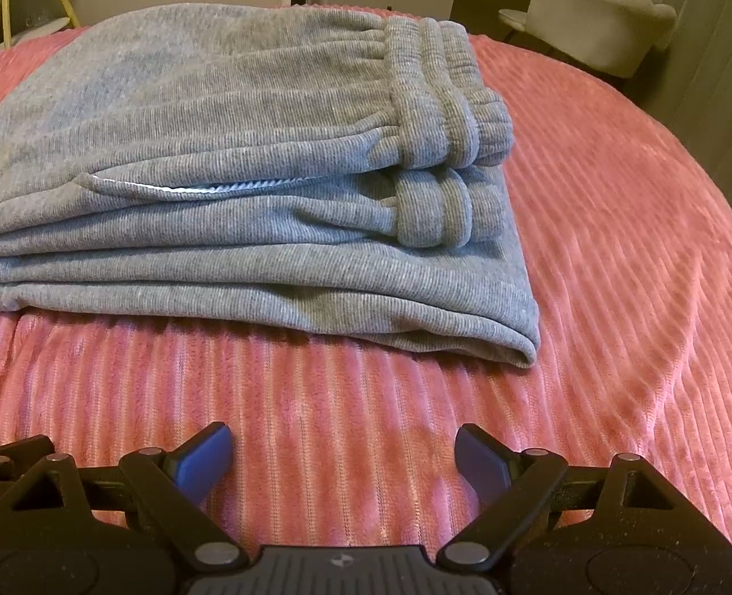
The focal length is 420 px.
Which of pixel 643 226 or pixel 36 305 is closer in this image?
pixel 36 305

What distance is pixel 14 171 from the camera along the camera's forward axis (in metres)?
0.162

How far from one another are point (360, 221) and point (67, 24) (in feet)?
6.583

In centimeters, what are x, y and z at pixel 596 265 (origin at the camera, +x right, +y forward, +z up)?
(15.9, 25.9, 2.4)

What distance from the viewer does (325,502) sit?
15.1cm

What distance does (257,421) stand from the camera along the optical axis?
6.75 inches

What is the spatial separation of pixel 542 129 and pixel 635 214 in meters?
0.122

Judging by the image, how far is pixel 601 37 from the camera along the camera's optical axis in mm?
948

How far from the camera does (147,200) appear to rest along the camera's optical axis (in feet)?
0.500

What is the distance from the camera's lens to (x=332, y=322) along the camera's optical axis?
17.9 cm

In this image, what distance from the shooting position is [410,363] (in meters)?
0.196

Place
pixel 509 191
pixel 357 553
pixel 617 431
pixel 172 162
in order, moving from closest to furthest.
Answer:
pixel 357 553 → pixel 172 162 → pixel 617 431 → pixel 509 191

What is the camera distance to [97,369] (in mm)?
176

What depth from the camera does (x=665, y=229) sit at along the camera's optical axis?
1.002 feet

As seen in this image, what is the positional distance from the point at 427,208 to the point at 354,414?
0.093 m

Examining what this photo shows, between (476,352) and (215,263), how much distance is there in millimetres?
122

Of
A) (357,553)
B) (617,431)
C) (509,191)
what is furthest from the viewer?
(509,191)

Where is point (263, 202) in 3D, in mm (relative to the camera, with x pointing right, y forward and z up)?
(-41, 163, 38)

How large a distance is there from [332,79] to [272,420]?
168 millimetres

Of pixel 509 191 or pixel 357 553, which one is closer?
pixel 357 553

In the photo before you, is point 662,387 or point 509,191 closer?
point 662,387

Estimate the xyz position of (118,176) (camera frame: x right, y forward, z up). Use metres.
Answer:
(-0.102, 0.149, 0.052)

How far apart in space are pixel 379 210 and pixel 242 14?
0.682 feet
